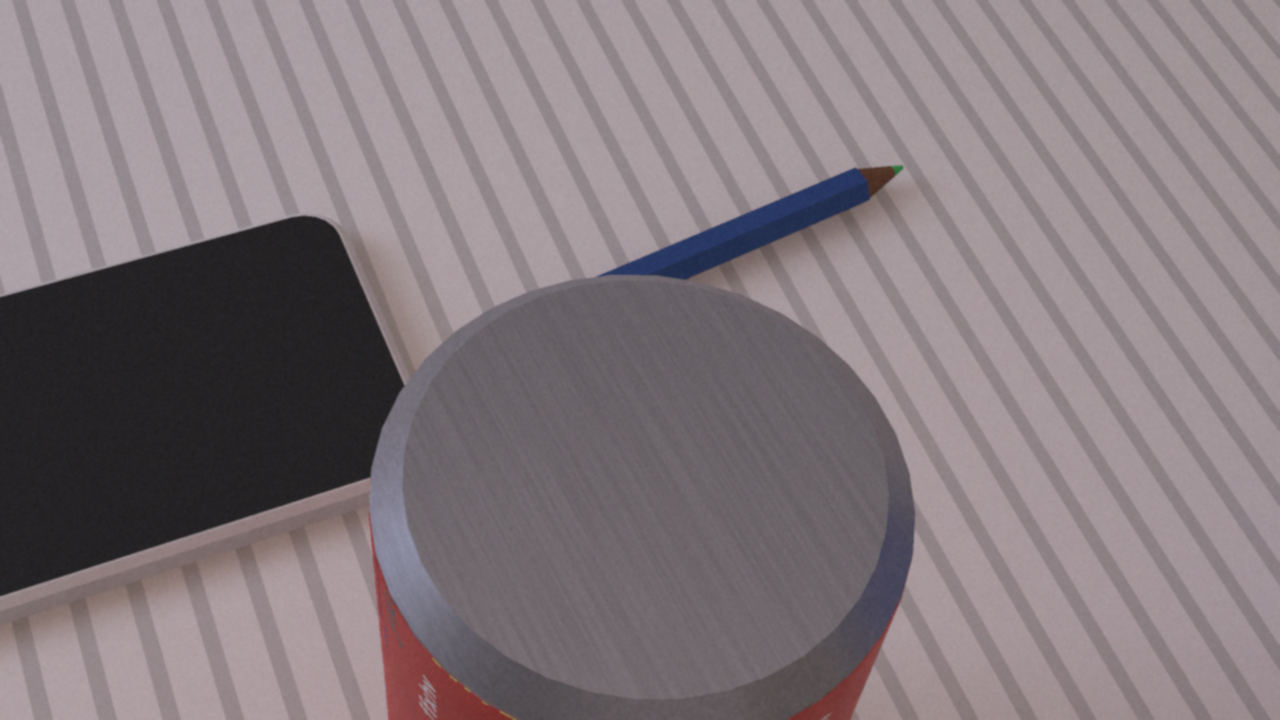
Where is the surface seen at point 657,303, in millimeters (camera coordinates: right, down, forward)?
(2, -7, 227)

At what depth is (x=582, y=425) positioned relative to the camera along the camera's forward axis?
21.6 cm

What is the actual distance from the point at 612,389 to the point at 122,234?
0.641 ft

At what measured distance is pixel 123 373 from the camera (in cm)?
35.0

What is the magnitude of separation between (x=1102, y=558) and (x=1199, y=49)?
0.150 metres

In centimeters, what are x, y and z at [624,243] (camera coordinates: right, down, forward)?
(-0.3, -2.5, 38.9)

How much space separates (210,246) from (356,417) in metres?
0.053

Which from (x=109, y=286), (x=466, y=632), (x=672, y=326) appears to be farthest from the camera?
(x=109, y=286)

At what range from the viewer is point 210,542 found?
33.2cm

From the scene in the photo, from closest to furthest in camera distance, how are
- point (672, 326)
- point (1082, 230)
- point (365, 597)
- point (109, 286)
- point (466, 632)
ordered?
point (466, 632)
point (672, 326)
point (365, 597)
point (109, 286)
point (1082, 230)

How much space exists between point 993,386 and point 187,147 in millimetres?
183

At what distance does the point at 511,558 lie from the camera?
8.06 inches

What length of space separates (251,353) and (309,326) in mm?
13

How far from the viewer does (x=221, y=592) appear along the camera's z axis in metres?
0.334

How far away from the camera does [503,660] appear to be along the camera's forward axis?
0.198m

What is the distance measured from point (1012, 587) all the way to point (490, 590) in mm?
171

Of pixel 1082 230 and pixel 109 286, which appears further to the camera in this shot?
pixel 1082 230

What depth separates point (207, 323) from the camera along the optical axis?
358mm

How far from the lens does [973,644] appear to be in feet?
1.114

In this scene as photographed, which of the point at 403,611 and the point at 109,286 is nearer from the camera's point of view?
the point at 403,611

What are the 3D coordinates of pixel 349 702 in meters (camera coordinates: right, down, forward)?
(-0.053, 0.062, 0.323)

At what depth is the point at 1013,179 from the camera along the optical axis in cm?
40.8

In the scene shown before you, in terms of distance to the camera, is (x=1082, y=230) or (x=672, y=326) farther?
(x=1082, y=230)
